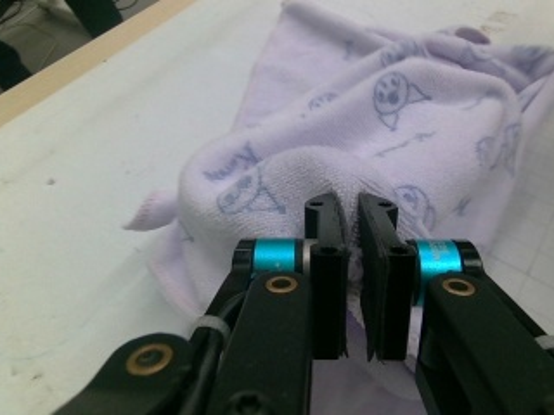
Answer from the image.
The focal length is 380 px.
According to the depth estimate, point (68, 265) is 254 mm from the camera.
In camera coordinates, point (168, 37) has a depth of 398 mm.
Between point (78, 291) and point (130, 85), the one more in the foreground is point (78, 291).
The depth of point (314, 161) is 124 mm.
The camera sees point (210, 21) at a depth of 408 mm.
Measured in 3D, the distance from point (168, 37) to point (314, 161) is 341 mm.
